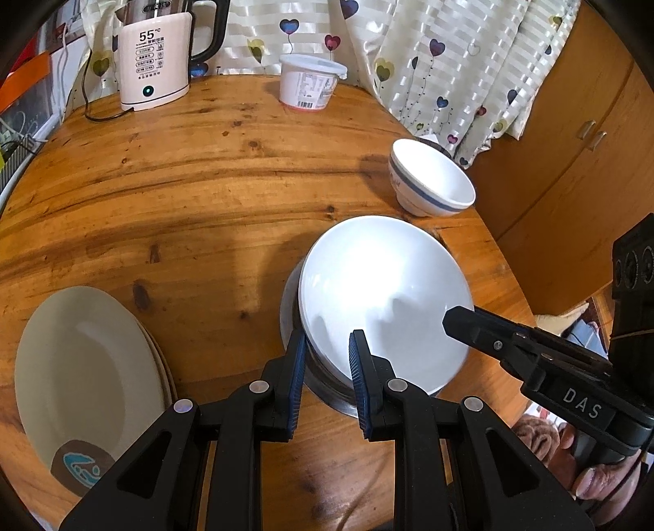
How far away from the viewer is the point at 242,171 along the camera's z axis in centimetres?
24.9

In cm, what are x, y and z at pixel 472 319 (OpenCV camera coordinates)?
(8.3, 2.6, 12.3)

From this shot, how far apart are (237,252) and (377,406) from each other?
168 mm

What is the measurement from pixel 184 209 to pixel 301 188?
0.122m

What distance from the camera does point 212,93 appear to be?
1.128ft

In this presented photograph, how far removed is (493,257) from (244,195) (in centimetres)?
33.0

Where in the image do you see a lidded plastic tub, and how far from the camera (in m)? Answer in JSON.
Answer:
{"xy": [310, 82], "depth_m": 0.313}

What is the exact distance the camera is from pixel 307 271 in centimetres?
12.6

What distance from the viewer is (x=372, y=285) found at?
166 millimetres

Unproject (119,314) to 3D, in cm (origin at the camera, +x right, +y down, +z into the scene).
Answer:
(-12.8, 2.6, 11.6)

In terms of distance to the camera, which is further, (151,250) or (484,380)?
(484,380)

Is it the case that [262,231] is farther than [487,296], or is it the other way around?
[487,296]

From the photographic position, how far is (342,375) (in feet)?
0.364

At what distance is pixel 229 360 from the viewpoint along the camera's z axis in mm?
156

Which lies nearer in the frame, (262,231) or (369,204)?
(262,231)

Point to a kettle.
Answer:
[155,57]

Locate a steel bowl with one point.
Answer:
[291,323]

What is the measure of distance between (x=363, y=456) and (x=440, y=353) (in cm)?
9.3

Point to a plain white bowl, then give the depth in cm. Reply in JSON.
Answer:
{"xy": [384, 293], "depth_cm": 17.0}

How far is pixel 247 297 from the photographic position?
0.183 m

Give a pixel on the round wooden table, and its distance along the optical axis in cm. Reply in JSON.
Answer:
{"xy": [204, 184], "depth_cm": 22.7}

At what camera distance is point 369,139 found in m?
0.361
